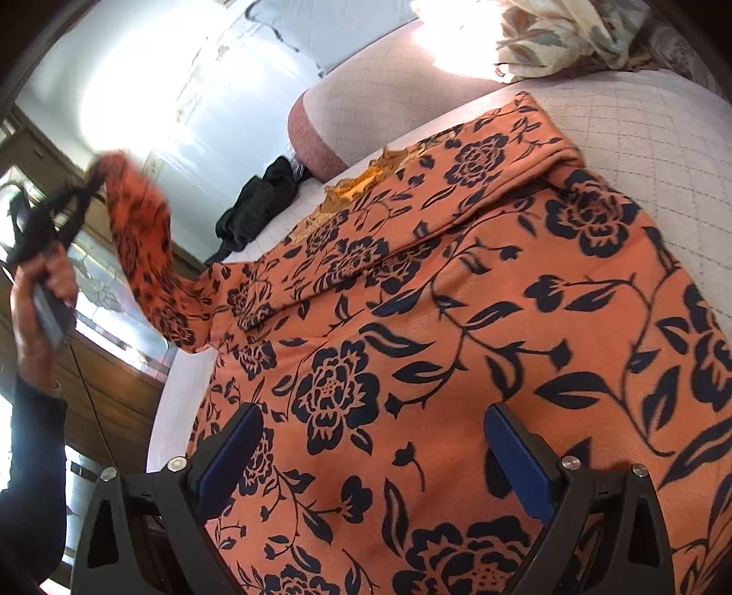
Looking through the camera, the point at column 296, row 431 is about 18 cm away.
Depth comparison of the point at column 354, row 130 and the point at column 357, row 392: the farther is the point at column 354, row 130.
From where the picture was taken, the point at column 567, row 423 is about 8 cm away.
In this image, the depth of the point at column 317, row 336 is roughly 24 cm.
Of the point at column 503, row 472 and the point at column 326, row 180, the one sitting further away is the point at column 326, row 180.
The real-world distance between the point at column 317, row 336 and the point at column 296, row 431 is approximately 9 cm.
